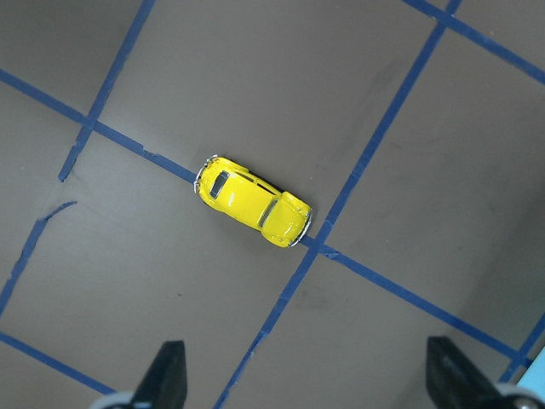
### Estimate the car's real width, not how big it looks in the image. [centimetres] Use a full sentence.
The car is approximately 4.3 centimetres in width.

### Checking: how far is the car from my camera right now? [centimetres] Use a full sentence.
Looking through the camera, the car is about 35.0 centimetres away.

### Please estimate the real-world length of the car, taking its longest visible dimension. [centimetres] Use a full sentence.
Physically, the car is about 11.4 centimetres in length.

